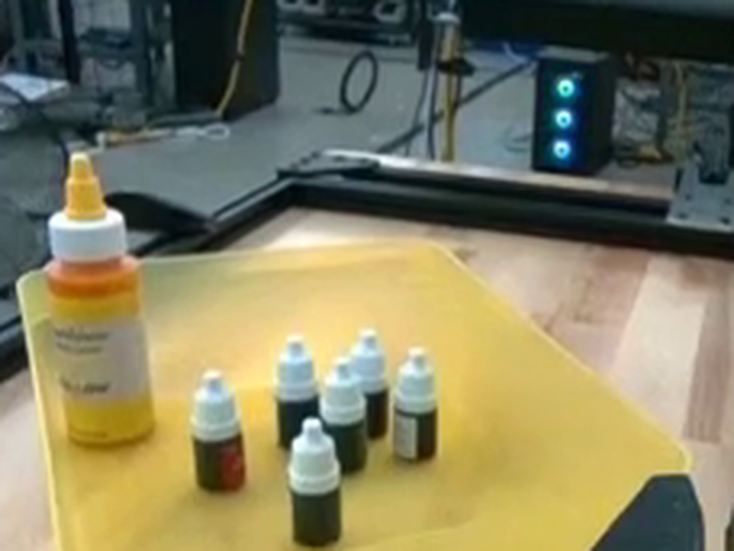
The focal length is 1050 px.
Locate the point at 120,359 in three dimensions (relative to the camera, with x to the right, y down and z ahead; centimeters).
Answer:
(-11.1, 4.0, 53.0)

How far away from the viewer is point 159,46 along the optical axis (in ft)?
14.604

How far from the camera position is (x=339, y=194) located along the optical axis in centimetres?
101.6

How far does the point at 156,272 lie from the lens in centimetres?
55.7

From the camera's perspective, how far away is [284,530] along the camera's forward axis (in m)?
0.502

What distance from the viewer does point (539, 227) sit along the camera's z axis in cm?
92.0

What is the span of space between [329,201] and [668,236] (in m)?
0.329

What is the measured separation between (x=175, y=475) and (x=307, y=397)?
2.86 inches

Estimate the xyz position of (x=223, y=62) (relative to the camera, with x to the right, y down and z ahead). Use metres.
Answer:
(-0.534, -0.843, 4.495)

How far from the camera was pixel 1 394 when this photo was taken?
625 mm

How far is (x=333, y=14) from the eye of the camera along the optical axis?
516.7cm

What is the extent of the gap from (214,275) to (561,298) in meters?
0.288

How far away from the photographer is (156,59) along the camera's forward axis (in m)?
4.439

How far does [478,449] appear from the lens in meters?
0.552

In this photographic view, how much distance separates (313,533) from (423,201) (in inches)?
21.20

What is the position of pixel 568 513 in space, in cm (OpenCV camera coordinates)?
(6.5, 7.7, 33.1)
